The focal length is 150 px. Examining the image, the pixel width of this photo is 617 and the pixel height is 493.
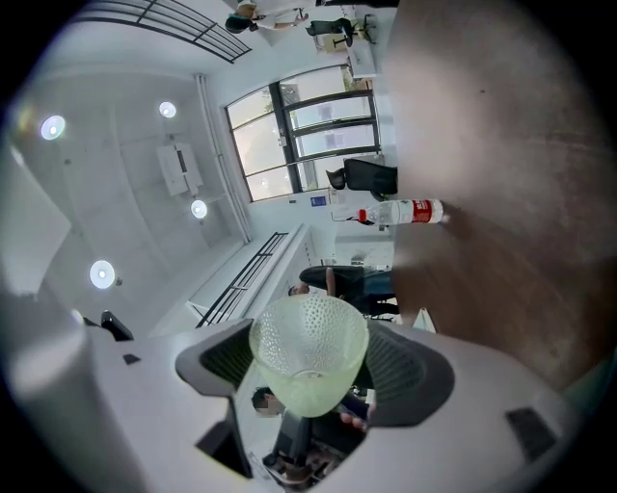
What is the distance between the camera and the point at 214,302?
2.767m

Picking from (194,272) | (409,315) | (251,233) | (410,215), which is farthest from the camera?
(251,233)

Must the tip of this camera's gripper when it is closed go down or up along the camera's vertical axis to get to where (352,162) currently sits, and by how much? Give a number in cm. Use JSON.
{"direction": "up", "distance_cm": 77.6}

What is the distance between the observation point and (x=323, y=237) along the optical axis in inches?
184.37

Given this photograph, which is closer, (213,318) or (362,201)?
(213,318)

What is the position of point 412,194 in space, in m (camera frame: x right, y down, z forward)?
(0.393, -0.216, 0.473)

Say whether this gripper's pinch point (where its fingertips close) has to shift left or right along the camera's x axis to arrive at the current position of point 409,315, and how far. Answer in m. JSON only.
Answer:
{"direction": "right", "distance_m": 0.439}

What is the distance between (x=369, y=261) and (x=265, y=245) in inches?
128.10

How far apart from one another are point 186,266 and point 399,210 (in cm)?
530.9

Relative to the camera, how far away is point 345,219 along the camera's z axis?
3816 millimetres

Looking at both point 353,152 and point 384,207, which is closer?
point 384,207

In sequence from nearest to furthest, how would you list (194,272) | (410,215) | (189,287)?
1. (410,215)
2. (189,287)
3. (194,272)

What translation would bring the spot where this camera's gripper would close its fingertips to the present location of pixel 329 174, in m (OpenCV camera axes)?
(0.188, -0.768, 1.176)

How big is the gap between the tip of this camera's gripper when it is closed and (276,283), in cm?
260.4

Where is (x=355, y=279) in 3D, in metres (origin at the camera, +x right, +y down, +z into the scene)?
(0.448, 0.297, 1.395)

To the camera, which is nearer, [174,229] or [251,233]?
[174,229]

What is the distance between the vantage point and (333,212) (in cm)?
382.6

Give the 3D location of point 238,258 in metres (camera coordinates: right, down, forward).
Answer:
(-2.265, 0.272, 4.331)

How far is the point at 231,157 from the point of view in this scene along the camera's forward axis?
3.945 m

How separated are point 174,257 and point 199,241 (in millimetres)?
1003

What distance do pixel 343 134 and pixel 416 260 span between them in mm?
4166

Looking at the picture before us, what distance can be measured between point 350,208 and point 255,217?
328.5 centimetres

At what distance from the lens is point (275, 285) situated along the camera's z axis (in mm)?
2542

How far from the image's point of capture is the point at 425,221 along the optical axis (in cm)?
32.0

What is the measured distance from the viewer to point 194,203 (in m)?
3.228

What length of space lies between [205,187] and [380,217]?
5.496 m

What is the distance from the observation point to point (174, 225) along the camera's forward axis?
131.07 inches
